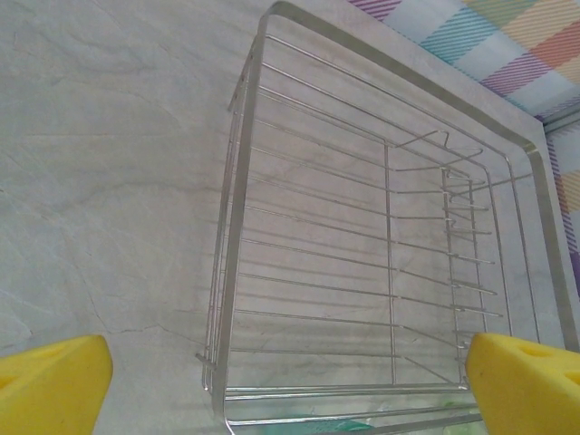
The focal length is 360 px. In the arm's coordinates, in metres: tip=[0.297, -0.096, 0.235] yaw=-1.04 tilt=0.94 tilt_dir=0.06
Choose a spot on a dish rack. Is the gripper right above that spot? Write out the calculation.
Dish rack: pixel (359, 262)
Going straight down, the gripper lands at: (135, 350)
Error right in the image ≈ 0.221 m
Error up in the image ≈ 0.090 m
Image right, in the arm's axes = (cos(yaw), sin(yaw)) = (cos(-1.04), sin(-1.04)) = (0.506, -0.862)
Image up, in the arm's axes = (-sin(yaw), cos(yaw)) = (0.862, 0.506)
Move = error right · image right + error up · image up = 0.221 · (0.506, -0.862) + 0.090 · (0.862, 0.506) = (0.189, -0.145) m
Target = tip + move = (0.297, -0.096) + (0.189, -0.145) = (0.486, -0.241) m
Distance to move = √(0.189² + (-0.145)²) = 0.238 m
Lined up (within 0.02 m)? 0.238 ≥ 0.02, so no
